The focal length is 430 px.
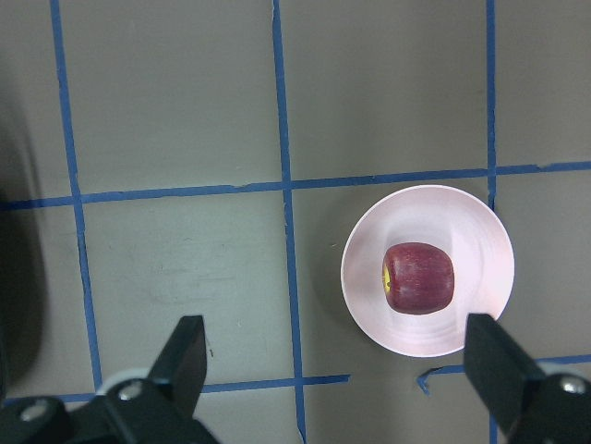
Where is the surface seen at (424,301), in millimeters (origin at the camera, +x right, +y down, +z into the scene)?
(122, 81, 434)

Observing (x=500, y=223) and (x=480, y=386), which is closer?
(x=480, y=386)

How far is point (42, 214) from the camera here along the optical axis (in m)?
0.486

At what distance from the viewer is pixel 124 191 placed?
487 mm

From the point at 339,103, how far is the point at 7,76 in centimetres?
36.4

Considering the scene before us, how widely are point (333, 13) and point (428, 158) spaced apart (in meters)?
0.192

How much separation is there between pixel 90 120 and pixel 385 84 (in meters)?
0.331

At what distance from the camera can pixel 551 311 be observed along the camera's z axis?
0.522 metres

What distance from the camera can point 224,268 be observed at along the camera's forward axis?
1.643 feet

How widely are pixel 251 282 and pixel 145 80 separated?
0.834 ft

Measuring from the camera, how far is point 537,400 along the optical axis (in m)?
0.097

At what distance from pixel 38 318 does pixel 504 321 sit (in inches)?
21.67

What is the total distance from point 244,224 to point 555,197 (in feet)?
1.199

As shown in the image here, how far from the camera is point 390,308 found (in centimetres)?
50.9

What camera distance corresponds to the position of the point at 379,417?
0.528 m

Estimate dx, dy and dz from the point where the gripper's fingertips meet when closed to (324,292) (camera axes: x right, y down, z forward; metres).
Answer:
(0.014, 0.046, 0.349)

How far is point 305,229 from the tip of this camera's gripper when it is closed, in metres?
0.342

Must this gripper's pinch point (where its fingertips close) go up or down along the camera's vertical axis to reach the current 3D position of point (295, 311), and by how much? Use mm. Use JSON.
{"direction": "down", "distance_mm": 68}

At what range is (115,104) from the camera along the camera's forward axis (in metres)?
0.476

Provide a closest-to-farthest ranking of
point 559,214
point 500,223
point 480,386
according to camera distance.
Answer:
1. point 480,386
2. point 500,223
3. point 559,214

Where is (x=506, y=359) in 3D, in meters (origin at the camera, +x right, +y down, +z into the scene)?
(0.054, 0.037, 0.115)

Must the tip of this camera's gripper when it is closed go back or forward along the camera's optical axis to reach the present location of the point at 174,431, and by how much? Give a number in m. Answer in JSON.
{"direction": "back", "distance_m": 0.079}

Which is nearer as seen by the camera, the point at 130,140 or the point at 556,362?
the point at 130,140

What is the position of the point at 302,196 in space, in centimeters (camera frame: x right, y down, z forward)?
(-0.1, -2.7, 49.5)

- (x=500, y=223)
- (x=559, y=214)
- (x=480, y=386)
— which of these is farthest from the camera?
(x=559, y=214)

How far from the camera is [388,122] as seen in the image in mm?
490

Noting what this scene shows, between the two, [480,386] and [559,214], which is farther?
[559,214]
